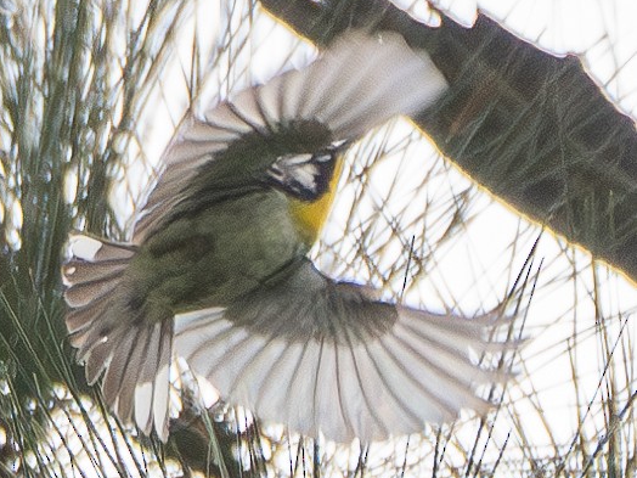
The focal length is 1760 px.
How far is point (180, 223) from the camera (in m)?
0.43
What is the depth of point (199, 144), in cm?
41.9
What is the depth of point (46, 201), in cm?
38.8
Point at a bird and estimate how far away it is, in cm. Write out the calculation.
Position in the image: (266, 274)
Opposite edges: (164, 438), (350, 29)
Size in the image = √((350 - 164)² + (438 - 29)²) = 449 px
Physical size ≈ 10.8 cm
Distance = focal length · physical size / size in the image = 1760 · 10.8 / 449 = 42.3 cm
